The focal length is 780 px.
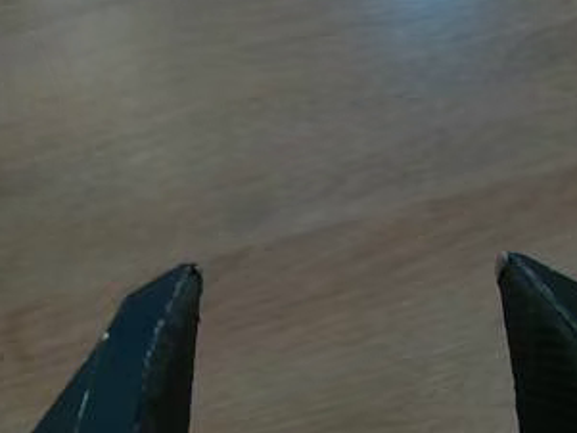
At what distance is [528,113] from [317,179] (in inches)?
2.85

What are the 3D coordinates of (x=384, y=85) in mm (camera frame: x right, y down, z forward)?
(35, -47, 280)

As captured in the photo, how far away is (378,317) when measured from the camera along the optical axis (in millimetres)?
220

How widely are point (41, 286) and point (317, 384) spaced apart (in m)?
0.101

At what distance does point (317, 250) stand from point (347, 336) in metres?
0.032

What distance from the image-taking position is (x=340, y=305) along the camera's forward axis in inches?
8.84

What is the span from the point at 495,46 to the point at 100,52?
165mm

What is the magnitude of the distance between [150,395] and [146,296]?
0.019 m

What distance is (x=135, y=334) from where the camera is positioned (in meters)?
0.088

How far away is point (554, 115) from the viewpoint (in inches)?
9.98

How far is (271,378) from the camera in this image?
0.213 metres

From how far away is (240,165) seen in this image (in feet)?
0.885

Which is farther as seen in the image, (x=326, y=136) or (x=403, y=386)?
(x=326, y=136)

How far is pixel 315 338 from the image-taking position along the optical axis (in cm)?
21.9

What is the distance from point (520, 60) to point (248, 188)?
0.106 metres

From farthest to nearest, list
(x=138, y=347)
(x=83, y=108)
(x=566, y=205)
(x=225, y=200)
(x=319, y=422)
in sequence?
(x=83, y=108) > (x=225, y=200) > (x=566, y=205) > (x=319, y=422) > (x=138, y=347)

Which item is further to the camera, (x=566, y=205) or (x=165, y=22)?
(x=165, y=22)

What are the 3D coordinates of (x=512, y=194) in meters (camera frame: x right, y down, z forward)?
(0.068, -0.007, 0.237)

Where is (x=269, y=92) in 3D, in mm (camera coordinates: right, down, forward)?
(-7, -46, 292)

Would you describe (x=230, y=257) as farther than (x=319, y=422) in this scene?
Yes

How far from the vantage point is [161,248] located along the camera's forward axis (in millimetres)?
253

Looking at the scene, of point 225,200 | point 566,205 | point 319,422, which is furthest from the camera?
point 225,200

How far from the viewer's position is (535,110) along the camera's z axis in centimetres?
25.7
